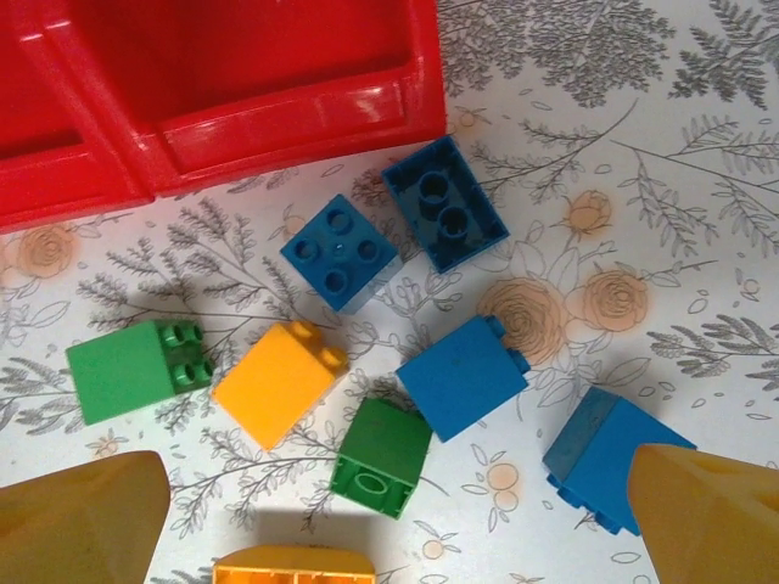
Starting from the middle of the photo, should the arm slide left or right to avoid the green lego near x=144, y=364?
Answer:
Right.
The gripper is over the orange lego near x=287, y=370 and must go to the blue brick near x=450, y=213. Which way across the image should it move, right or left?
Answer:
Right.
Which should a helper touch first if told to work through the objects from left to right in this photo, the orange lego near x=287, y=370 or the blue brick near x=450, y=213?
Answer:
The orange lego.
